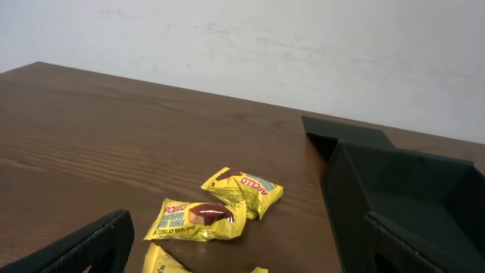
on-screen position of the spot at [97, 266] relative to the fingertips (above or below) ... below
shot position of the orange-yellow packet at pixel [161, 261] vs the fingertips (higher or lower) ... lower
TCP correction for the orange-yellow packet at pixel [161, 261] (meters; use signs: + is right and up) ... -0.071, -0.116
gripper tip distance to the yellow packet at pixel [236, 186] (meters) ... 0.212
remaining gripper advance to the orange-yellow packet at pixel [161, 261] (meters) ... 0.071
